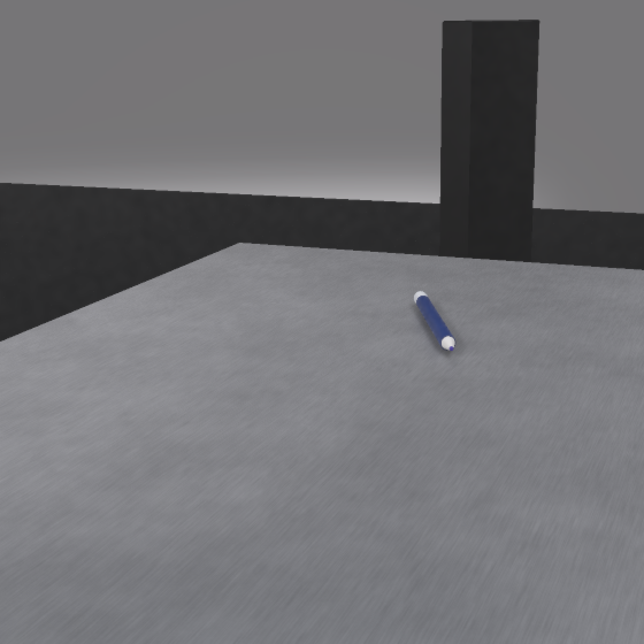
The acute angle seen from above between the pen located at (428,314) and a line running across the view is 87°.
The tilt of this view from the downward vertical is 74°.
